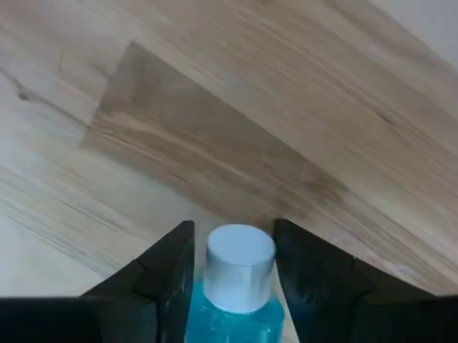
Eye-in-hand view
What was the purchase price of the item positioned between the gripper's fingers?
The price of the item cannot be determined from the photo.
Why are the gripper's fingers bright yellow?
The gripper's fingers are not bright yellow; they are black.
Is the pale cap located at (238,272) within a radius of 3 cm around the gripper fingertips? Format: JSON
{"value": true}
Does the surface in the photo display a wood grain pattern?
Yes, it does.
